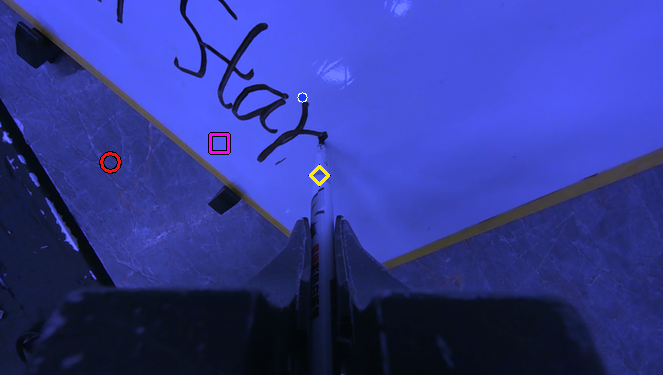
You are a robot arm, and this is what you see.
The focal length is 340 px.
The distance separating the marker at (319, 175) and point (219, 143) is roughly 8.9 cm.
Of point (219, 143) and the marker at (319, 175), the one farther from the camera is point (219, 143).
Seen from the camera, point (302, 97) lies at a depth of 17.0 cm.
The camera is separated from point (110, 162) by 25.3 cm.
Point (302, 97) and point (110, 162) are 17.6 cm apart.
